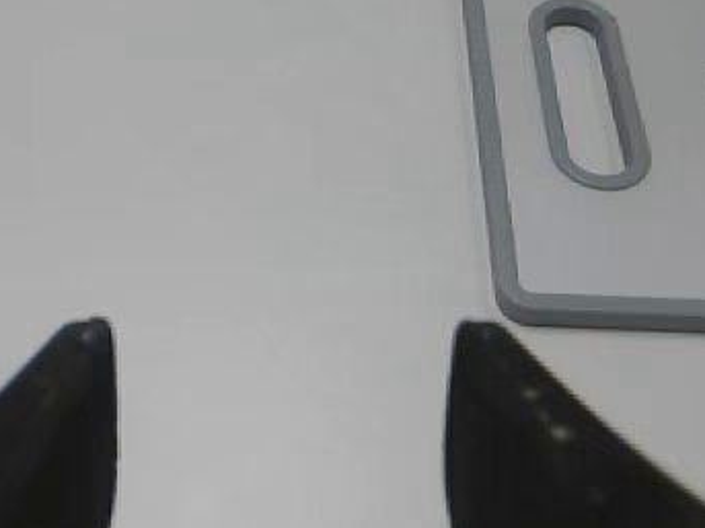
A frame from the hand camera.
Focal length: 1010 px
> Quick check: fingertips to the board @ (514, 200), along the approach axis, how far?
262 millimeters
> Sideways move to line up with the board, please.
96 millimeters right
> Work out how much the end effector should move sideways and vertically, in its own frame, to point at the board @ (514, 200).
96 millimeters right, then 94 millimeters down
